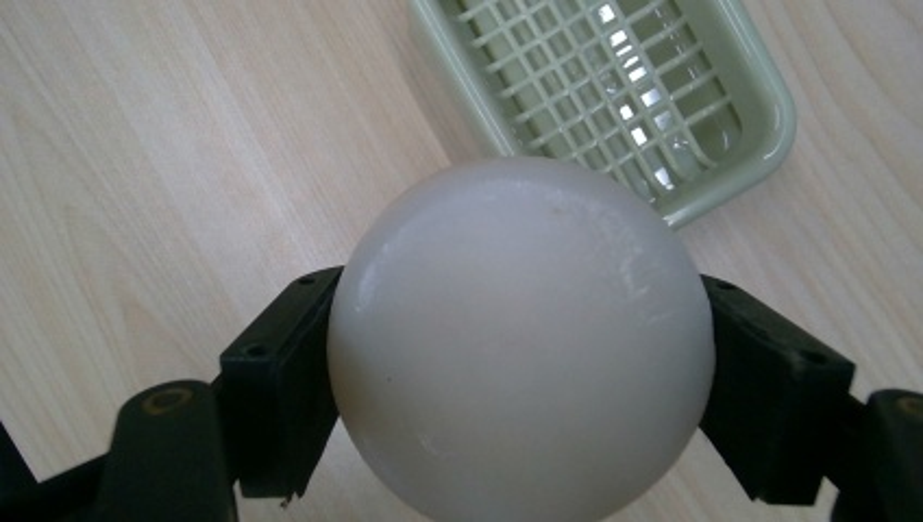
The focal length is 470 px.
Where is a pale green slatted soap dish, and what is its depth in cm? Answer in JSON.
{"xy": [630, 88], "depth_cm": 15.5}
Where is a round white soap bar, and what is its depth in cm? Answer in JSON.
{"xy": [521, 353], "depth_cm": 7.0}
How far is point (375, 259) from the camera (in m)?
0.073
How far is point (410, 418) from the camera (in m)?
0.074
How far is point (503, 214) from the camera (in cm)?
6.9
